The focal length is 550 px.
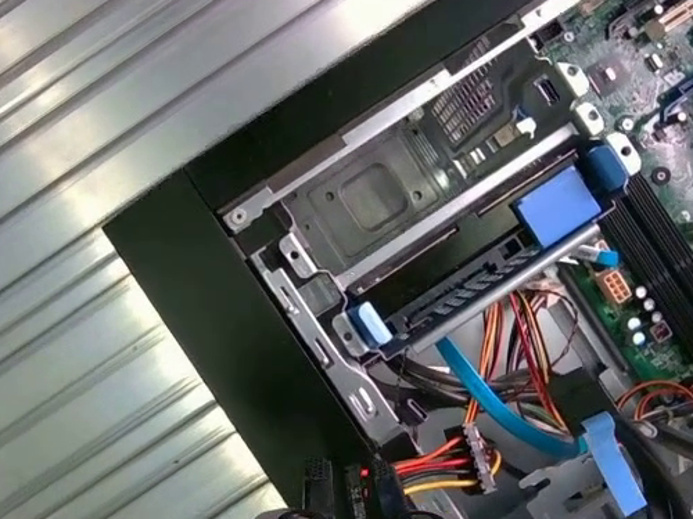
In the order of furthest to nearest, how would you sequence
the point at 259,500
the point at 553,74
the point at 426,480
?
the point at 259,500, the point at 553,74, the point at 426,480

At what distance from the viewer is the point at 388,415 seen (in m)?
0.194

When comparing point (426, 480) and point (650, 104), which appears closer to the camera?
point (426, 480)

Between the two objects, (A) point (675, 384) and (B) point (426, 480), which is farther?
(A) point (675, 384)

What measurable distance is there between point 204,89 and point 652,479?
1.137ft

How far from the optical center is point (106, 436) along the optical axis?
0.355 m

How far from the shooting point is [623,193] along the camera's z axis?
212mm

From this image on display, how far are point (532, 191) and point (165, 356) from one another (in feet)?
0.850

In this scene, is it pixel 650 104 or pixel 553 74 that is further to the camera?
pixel 650 104

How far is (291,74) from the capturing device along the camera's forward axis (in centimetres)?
36.7

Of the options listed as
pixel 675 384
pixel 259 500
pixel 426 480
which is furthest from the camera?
pixel 259 500

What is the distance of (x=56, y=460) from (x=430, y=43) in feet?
1.135

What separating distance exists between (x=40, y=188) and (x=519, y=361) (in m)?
0.328

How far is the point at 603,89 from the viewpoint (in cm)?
35.7

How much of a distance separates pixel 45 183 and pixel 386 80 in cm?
27.2

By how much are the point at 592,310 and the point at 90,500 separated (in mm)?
355

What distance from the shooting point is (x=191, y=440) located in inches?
14.08

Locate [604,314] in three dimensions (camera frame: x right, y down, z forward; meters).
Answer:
(0.164, 0.035, 0.355)

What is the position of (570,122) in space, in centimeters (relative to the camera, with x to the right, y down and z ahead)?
(8.5, -5.2, 21.4)

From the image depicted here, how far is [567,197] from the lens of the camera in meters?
0.210

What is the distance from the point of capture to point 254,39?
14.40 inches

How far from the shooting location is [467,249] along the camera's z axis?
21.3 centimetres

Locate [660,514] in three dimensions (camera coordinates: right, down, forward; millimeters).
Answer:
(147, 120, 259)
